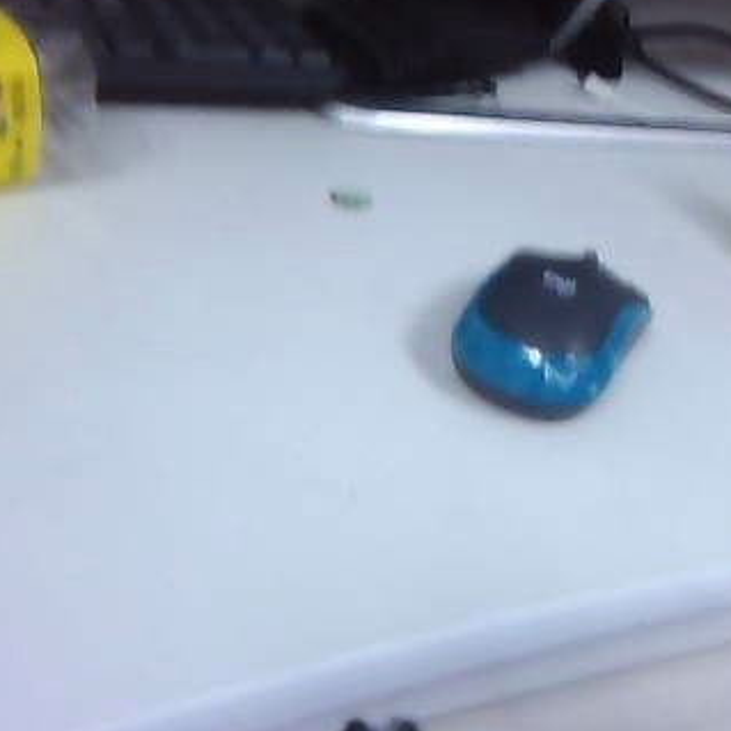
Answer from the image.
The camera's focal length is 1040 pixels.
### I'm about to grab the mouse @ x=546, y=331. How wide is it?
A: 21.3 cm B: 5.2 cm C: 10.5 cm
B

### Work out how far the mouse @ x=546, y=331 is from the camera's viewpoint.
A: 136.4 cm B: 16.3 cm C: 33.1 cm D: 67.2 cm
C

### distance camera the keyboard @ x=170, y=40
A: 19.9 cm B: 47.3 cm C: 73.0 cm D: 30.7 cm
B

